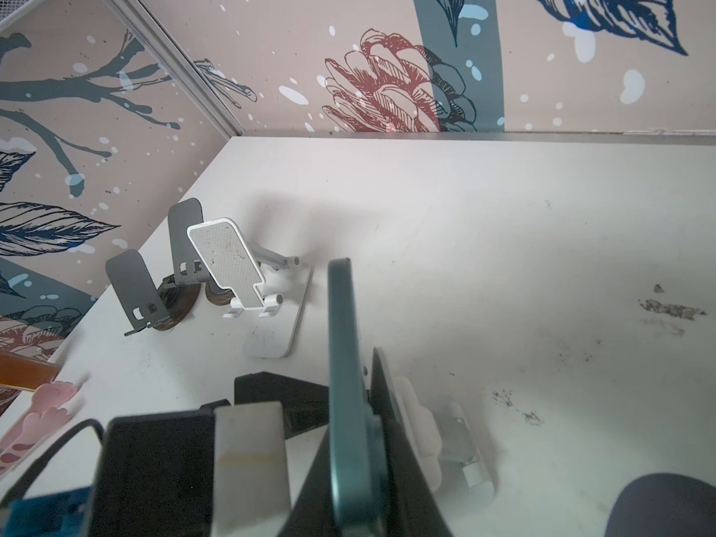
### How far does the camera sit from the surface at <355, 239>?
approx. 361 millimetres

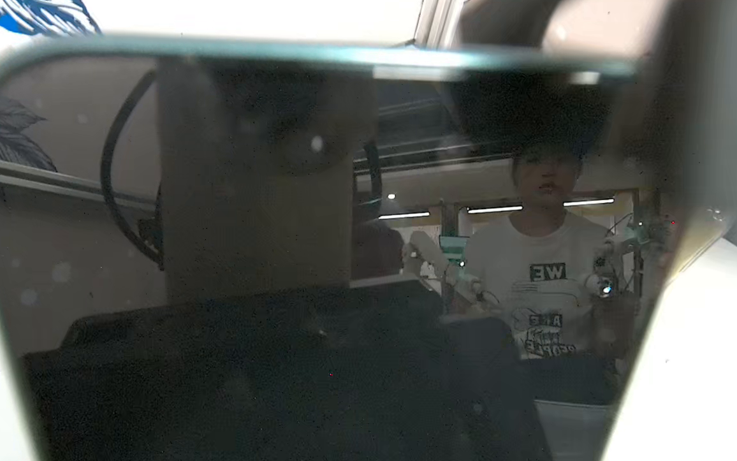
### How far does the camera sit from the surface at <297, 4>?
approx. 494 millimetres

